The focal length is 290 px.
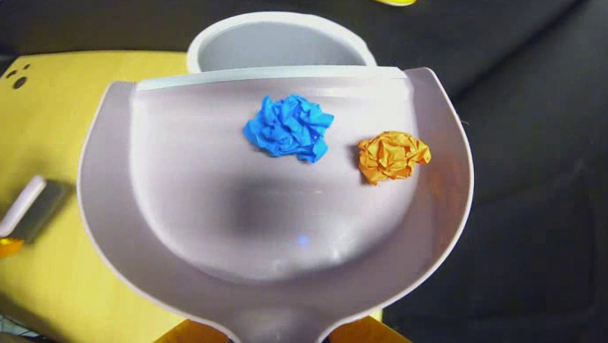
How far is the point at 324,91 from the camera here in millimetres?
172

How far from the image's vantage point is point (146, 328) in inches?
12.48

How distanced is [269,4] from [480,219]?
64.7cm

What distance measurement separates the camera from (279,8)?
0.420 m

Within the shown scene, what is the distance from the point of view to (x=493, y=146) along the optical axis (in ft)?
1.761

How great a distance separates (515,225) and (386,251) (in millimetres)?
537

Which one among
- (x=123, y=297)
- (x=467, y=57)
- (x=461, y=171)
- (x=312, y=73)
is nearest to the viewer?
(x=461, y=171)

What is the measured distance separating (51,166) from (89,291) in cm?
29.5

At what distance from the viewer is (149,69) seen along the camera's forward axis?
55.6cm

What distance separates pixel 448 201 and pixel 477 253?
52.6cm

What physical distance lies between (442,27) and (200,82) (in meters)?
0.464

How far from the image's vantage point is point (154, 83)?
162 millimetres

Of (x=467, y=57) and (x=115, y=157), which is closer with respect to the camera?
(x=115, y=157)

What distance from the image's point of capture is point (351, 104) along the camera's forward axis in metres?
0.174

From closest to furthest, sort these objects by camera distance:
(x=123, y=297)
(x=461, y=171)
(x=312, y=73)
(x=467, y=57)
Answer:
(x=461, y=171), (x=312, y=73), (x=123, y=297), (x=467, y=57)

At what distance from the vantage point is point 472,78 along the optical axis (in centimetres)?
54.0

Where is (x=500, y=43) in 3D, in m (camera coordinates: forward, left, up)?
(0.401, -0.393, 0.280)

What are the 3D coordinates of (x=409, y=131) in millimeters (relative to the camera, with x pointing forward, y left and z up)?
(175, -69, 30)

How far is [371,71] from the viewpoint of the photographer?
17.2cm

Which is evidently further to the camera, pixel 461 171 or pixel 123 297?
pixel 123 297

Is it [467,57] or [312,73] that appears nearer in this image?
[312,73]

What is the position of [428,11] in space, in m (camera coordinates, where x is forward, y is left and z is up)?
(0.377, -0.219, 0.304)

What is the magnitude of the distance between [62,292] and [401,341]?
1.667 ft
